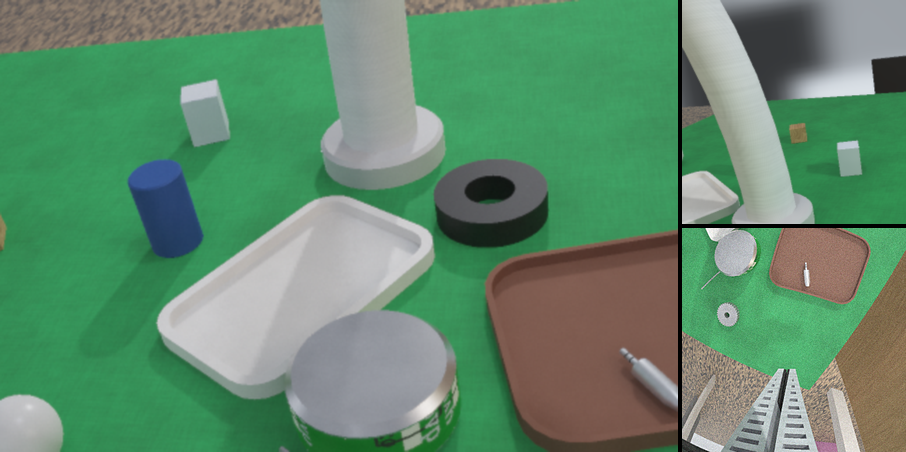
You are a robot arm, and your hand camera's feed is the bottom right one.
[INFO] the can at column 737, row 253 observed depth (meters): 0.198
[INFO] the spot at pixel column 829, row 280 z distance from camera (meters): 0.242
[INFO] the hex key at column 710, row 280 depth (meters): 0.249
[INFO] the plug at column 806, row 276 vs the gear at column 725, row 317 nearer: plug
[INFO] shallower of the spot at pixel column 857, row 371 and the spot at pixel column 693, row 349: spot at pixel column 857, row 371
[INFO] more distant of the spot at pixel column 798, row 268 / the spot at pixel column 864, row 333: spot at pixel column 864, row 333
[INFO] the tray at column 824, row 260 distance from viewpoint (meters): 0.226
[INFO] depth to the spot at pixel column 714, row 342 (meters): 0.320
